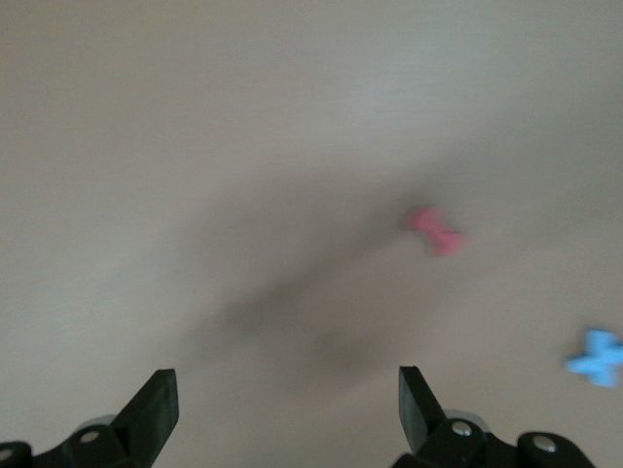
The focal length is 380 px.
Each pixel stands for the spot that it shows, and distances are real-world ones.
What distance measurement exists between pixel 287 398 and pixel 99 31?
0.892ft

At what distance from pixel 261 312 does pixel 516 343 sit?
16.8 centimetres

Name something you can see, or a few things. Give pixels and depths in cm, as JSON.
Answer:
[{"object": "small red letter", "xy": [436, 230], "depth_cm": 23.2}]

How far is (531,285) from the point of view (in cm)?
23.3

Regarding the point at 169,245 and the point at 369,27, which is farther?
the point at 169,245

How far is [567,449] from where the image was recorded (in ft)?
0.30

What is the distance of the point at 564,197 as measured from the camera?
0.721 ft

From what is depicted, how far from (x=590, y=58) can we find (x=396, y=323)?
187 mm

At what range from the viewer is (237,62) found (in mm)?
227

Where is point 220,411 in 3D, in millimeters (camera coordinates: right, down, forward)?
(-69, 131, 278)

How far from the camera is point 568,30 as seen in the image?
0.20m

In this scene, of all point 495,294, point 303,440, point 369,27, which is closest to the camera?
point 369,27

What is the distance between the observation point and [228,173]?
241mm

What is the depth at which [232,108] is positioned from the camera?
0.763 feet

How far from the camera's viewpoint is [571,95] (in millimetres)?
209

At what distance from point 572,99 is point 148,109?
0.829 ft

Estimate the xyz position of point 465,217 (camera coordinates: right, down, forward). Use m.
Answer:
(0.093, -0.011, 0.229)

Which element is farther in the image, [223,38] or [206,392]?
[206,392]
